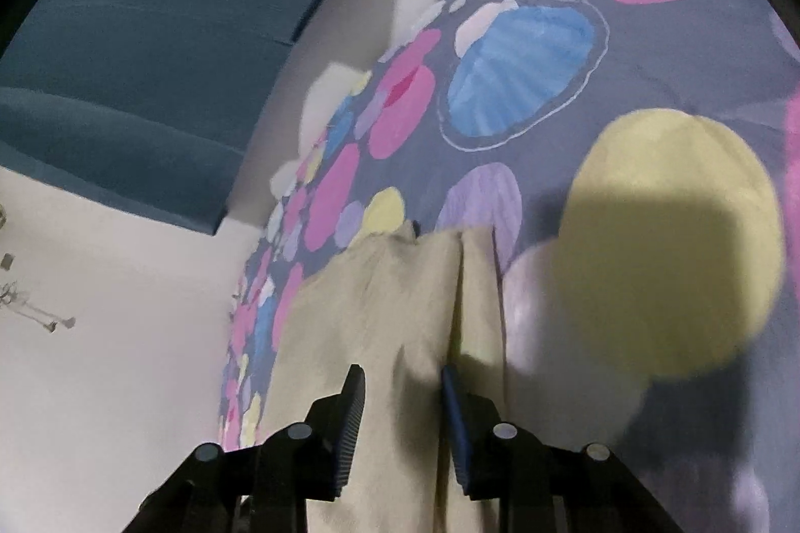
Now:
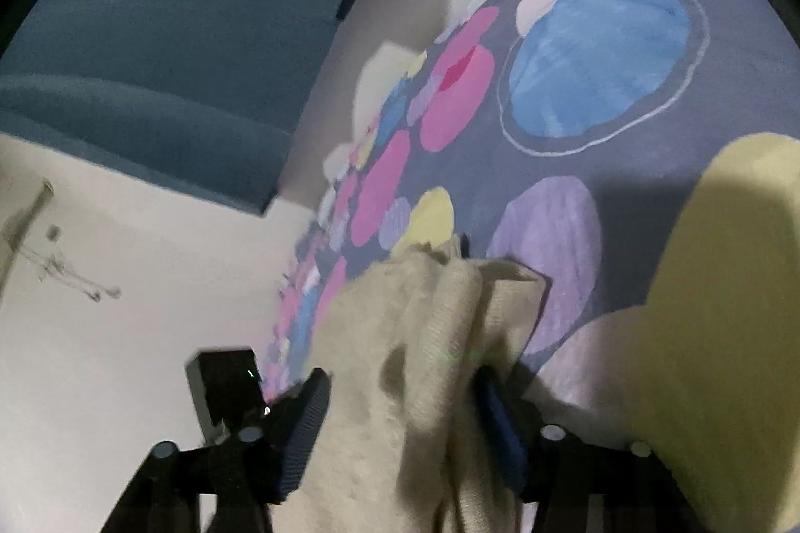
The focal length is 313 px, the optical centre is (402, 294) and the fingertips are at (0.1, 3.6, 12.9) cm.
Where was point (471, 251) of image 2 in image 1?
[422, 231]
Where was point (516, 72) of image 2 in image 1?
[454, 87]
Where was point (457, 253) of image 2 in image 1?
[412, 234]
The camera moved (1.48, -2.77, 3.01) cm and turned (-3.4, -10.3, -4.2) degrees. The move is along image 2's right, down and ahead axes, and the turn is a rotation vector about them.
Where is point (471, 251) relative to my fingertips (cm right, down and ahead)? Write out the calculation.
Match in image 1: (422, 231)
Lens distortion: small
Corrected for the turn = (422, 231) rotated by (3.4, 10.3, 4.2) degrees = (486, 213)
Shift in y = 213 - 251 = -38 px
Pixels from centre = 213 - 294 = -81 px
Depth = (focal length * move down - pixels from centre * move ahead) / shift = (313 * (-2.77) - (-81) * 3.01) / (-38) = (-867.01 - (-243.81)) / (-38) = -623.2 / (-38) = 16.4 cm
Right of the camera = (x - centre x) * depth / focal length = (471 - 402) * 16.4 / 313 = 3.6 cm
Down from the camera = (y - centre y) * depth / focal length = (251 - 294) * 16.4 / 313 = -2.3 cm
Offset = (right, down, depth) - fingertips = (3.6, -2.3, 16.4) - (0.1, 3.6, 12.9) = (3.5, -5.9, 3.5) cm
Between the fingers? no
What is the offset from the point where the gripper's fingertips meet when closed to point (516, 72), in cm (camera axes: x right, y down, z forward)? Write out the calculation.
Match in image 1: (454, 87)
Lens distortion: too large to triangulate
Depth ~ 16.1 cm
Right of the camera ~ 7.7 cm
Down from the camera ~ -15.0 cm
Offset = (right, down, depth) - fingertips = (7.7, -15.0, 16.1) - (0.1, 3.6, 12.9) = (7.6, -18.6, 3.2) cm
Between the fingers? no
